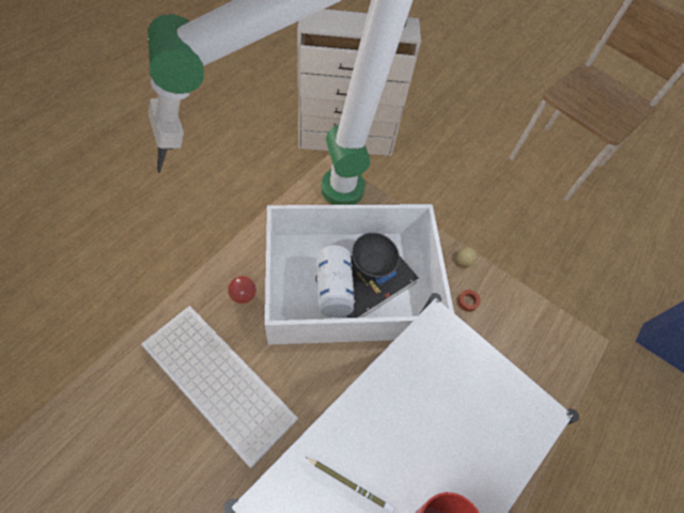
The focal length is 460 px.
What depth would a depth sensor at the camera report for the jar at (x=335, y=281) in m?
1.00 meters.
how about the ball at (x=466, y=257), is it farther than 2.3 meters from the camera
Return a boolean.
False
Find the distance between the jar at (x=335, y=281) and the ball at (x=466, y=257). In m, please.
0.36 meters.
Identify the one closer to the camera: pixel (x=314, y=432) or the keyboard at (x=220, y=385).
Pixel (x=314, y=432).
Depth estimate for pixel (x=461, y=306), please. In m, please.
1.11 meters.
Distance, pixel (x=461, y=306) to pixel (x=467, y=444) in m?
0.46 meters.
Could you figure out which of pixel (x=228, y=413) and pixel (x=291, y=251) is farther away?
Pixel (x=291, y=251).
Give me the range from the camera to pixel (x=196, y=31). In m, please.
0.77 meters.
